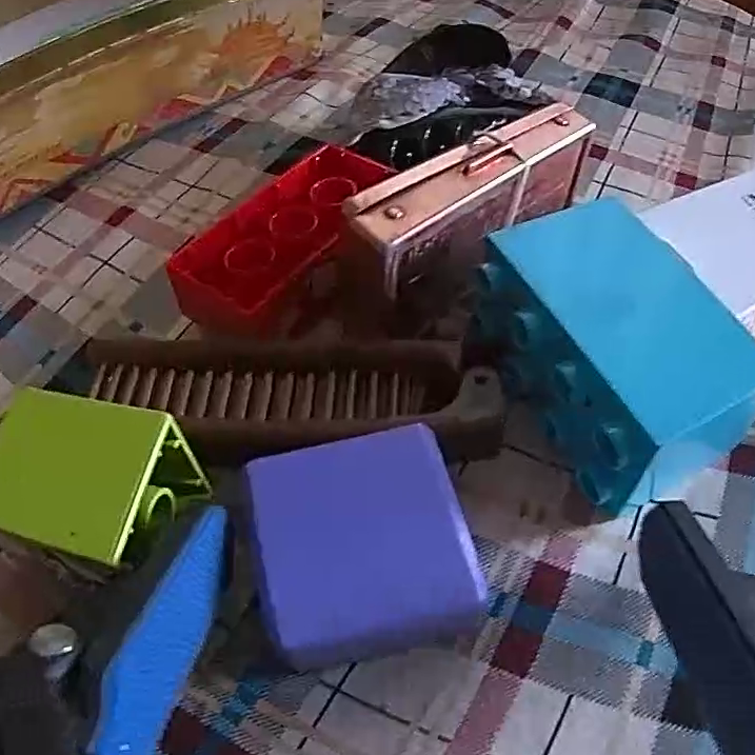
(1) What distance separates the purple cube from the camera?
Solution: 11.1 cm.
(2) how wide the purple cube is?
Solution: 3.8 cm.
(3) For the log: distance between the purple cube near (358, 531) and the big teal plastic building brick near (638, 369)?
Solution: 6.0 cm.
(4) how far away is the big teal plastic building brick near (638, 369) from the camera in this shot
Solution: 12.0 cm.
